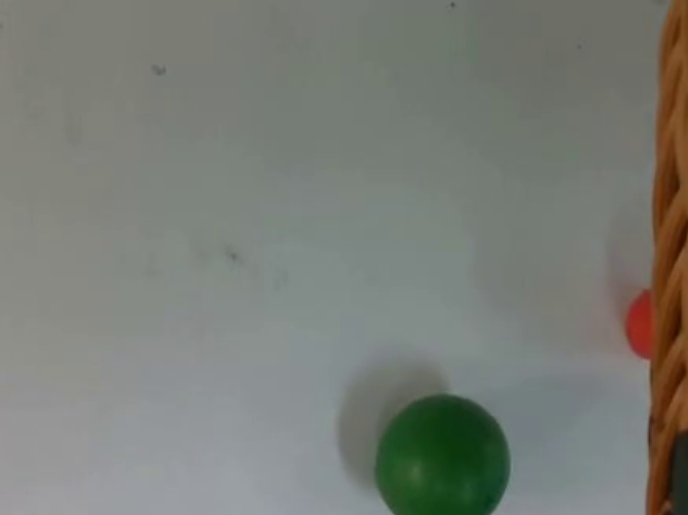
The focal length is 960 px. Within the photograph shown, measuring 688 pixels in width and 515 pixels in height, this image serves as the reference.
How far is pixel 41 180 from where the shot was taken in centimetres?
27.8

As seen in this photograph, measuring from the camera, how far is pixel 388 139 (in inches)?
12.66

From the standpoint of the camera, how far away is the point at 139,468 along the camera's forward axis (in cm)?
29.7

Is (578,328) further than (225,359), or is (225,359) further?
(578,328)

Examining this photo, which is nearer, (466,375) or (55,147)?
(55,147)

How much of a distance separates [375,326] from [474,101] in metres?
0.086

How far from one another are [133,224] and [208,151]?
3.1 cm

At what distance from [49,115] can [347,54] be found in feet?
0.310

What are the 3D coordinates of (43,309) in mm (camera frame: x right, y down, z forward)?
(-85, 15, 281)

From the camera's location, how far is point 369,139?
1.045ft

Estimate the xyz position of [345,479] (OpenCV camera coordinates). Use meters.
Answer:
(0.001, 0.074, 0.327)

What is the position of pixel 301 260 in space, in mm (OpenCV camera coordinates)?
(-14, 1, 313)

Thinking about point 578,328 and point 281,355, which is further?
point 578,328

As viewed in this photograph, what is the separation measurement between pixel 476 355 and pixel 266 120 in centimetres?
11.3

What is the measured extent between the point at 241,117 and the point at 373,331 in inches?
3.32

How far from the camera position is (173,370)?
0.299 meters

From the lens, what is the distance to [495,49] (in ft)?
1.101

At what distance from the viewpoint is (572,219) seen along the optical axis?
0.356 m

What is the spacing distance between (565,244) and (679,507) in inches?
9.54

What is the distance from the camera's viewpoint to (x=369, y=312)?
12.77 inches

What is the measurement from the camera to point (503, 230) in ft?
1.129
